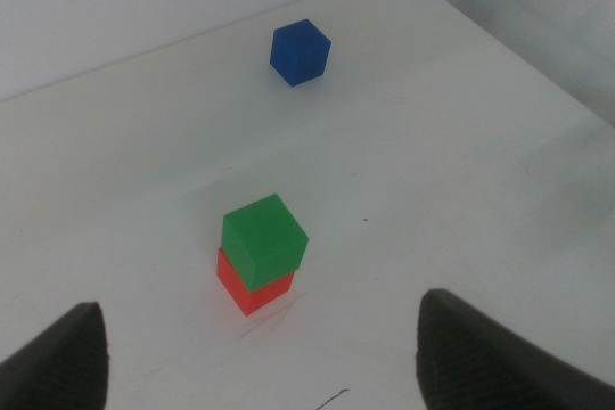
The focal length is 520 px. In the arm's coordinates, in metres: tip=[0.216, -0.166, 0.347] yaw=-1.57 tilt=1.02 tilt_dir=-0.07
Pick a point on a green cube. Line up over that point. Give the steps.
Green cube: at (264, 235)
Where the gripper would land: below the picture
Error right in the picture ≈ 0.029 m
Error up in the picture ≈ 0.171 m
Picture right, in the arm's axes = (cos(yaw), sin(yaw)) = (cos(-1.57), sin(-1.57)) = (0.001, -1.000)
Picture up, in the arm's axes = (-sin(yaw), cos(yaw)) = (1.000, 0.001)
Move = error right × picture right + error up × picture up = 0.029 × (0.001, -1.000) + 0.171 × (1.000, 0.001) = (0.171, -0.029) m
Target = tip + move = (0.216, -0.166) + (0.171, -0.029) = (0.387, -0.195) m
Length of the move = √(0.171² + (-0.029)²) = 0.173 m
Lined up before the move (within 0.02 m)? 0.173 ≥ 0.02, so no
